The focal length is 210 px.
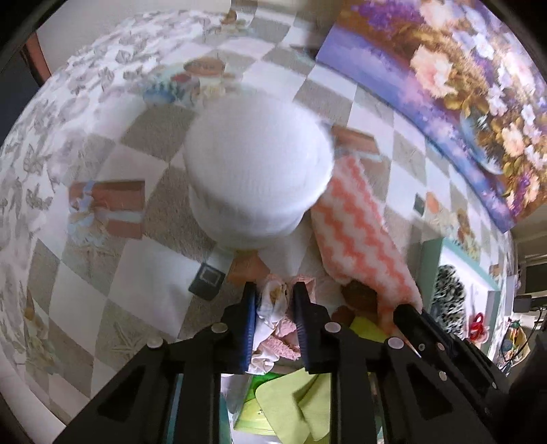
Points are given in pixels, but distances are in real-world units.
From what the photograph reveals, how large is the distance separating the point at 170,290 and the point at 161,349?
8.2 cm

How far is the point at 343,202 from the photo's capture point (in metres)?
0.144

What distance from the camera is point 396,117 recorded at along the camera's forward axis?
233 millimetres

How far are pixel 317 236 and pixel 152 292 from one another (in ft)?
0.432

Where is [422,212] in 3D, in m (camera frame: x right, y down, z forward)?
(0.182, -0.027, 0.207)

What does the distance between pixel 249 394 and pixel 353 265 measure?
0.120m

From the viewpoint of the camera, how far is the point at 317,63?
0.728 feet

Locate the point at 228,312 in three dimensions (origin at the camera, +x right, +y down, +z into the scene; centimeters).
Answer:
(-2.1, 3.7, 9.4)

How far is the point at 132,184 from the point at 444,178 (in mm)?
400

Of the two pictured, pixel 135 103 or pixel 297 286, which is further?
pixel 135 103

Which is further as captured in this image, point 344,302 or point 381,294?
point 344,302

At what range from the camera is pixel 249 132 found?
0.060 meters

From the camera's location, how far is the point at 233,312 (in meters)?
0.094

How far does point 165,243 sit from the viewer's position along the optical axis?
14.3 cm

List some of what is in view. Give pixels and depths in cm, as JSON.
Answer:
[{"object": "crumpled pink-and-cream frilled cloth", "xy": [277, 307], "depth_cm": 11.0}, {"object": "lime-green cloth", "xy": [291, 406], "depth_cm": 11.5}]

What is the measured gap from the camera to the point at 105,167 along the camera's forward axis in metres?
0.139

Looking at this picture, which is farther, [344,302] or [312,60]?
[312,60]

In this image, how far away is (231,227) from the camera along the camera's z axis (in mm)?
74
